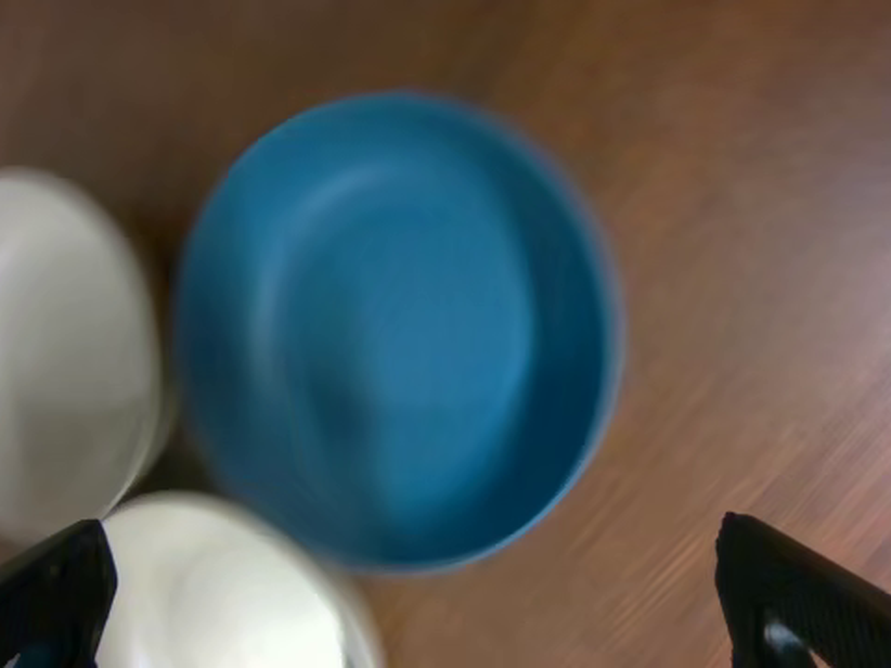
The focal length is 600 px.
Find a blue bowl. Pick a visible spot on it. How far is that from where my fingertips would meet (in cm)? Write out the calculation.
Where the fingertips would meet: pixel (399, 553), depth ~ 9.5 cm
Blue bowl: pixel (400, 307), depth ~ 29.8 cm
Forward = object depth - fingertip depth = 29.8 - 9.5 = 20.3 cm
Right of the fingertips ~ 0.0 cm
Down from the fingertips ~ -4.7 cm
Total distance = sqrt(forward**2 + right**2 + down**2) = sqrt(20.3**2 + 0.0**2 + (-4.7)**2) = 20.8 cm
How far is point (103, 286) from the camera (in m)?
0.36
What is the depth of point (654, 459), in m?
0.26
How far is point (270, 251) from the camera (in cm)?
30.9
